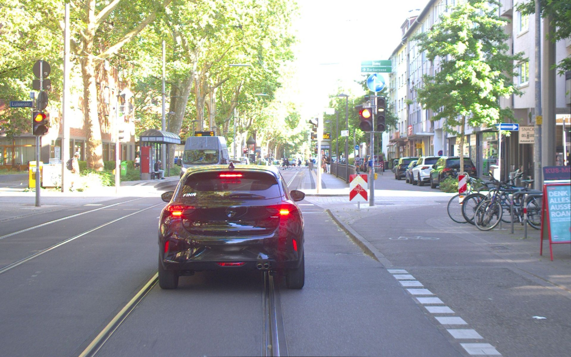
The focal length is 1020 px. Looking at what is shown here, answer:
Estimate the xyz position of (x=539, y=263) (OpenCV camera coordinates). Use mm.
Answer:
(3765, 1292, 15019)

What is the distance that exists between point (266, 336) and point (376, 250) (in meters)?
8.01

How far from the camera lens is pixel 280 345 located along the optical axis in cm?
857

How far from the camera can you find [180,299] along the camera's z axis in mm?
11007

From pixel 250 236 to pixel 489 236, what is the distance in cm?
920

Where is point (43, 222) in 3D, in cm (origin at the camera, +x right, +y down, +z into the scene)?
(-571, 114, 2423)

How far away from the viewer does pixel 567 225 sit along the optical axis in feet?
49.5

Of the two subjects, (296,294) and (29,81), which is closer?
(296,294)

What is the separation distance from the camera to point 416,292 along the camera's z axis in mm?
11841

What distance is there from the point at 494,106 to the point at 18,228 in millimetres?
28344

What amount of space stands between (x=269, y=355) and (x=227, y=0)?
4094 cm

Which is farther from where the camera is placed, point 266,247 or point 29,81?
point 29,81

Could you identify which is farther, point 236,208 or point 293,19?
point 293,19

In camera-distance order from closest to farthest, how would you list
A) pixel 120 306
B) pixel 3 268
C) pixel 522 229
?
pixel 120 306 < pixel 3 268 < pixel 522 229

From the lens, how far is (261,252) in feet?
36.2

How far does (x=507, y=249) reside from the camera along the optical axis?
16643mm

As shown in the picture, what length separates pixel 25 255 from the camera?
1609 centimetres

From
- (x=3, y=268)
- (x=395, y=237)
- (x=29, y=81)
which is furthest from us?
(x=29, y=81)

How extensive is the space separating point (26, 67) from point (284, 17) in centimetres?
1990

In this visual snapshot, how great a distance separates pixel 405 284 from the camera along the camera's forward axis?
40.9 ft

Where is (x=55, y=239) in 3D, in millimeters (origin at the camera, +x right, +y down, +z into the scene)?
(-4254, 1196, 18994)

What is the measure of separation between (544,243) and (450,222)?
577 cm

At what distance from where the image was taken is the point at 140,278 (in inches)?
506
